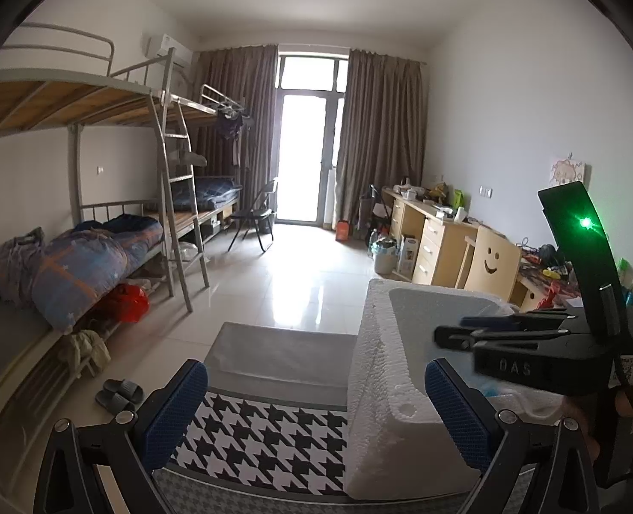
Query: Does the grey bin near (283, 354) appear deeper in the image than the houndstooth tablecloth near (270, 439)?
Result: yes
Query: Is the white foam box near (382, 370) further away from the camera than the surface at (162, 432)?
Result: yes
Query: between the surface at (283, 238) and the surface at (293, 459) which is further from camera
Result: the surface at (283, 238)
Query: From the grey bin near (283, 354), how far is the white foam box near (382, 370)?
Result: 23.2 centimetres
